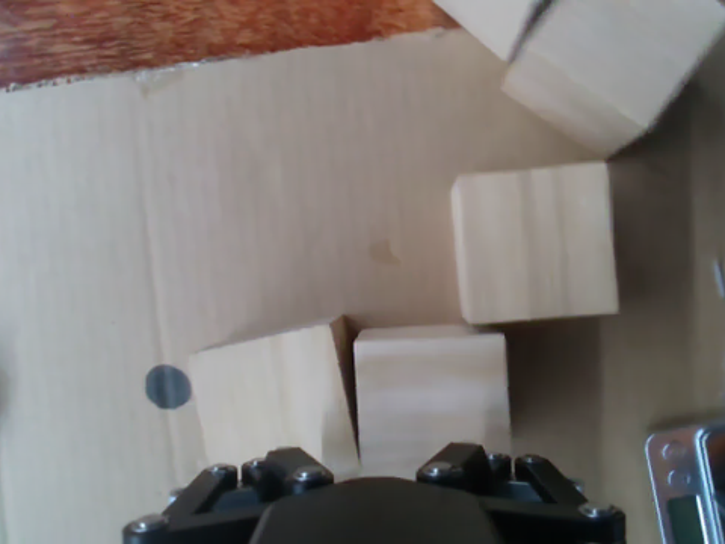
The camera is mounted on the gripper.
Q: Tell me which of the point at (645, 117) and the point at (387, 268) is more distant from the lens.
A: The point at (387, 268).
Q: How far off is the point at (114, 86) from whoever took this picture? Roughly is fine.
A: 34 cm.
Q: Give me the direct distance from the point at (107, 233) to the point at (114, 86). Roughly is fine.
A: 7 cm.
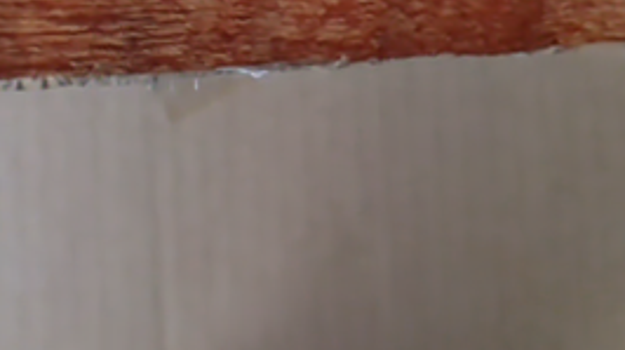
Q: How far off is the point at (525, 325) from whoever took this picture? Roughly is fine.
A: 32 cm.
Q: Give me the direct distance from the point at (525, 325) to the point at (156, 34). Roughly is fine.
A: 14 cm.
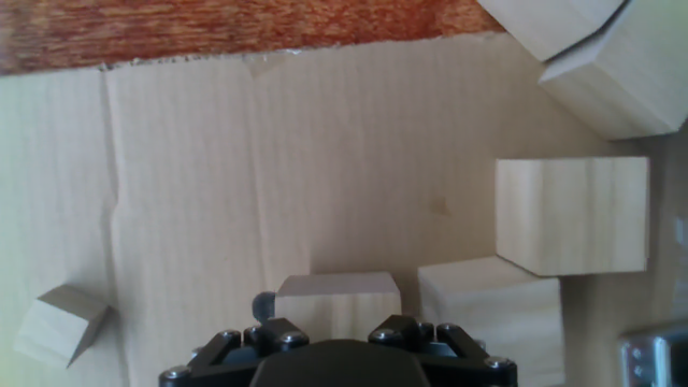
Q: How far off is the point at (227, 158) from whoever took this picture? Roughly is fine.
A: 29 cm.
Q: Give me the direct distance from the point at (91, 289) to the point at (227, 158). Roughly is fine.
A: 11 cm.
